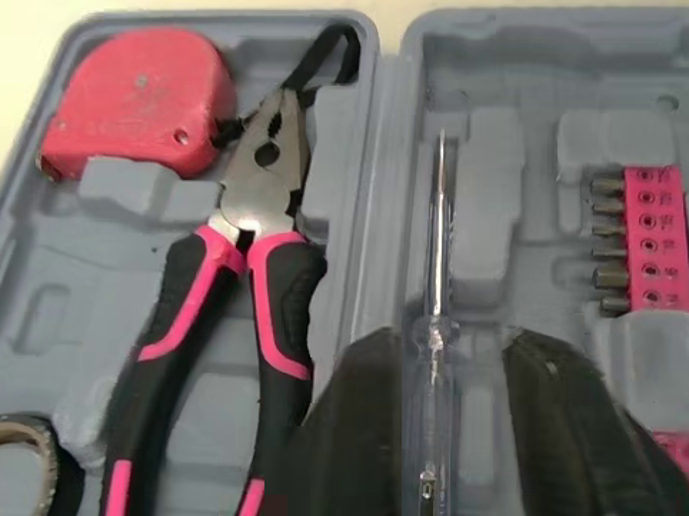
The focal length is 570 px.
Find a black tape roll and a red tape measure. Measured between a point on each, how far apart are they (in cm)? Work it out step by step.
Black tape roll: at (0, 496), depth ≈ 15.2 cm
Red tape measure: at (137, 96), depth ≈ 18.9 cm
Difference across the image ≈ 12.3 cm
Depth difference = 18.9 − 15.2 = 3.7 cm
Total distance = √(difference across the image² + depth difference²) = √(12.3² + 3.7²) = 12.8 cm
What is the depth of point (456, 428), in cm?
14.6
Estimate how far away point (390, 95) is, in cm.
18.0
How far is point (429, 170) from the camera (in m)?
0.171
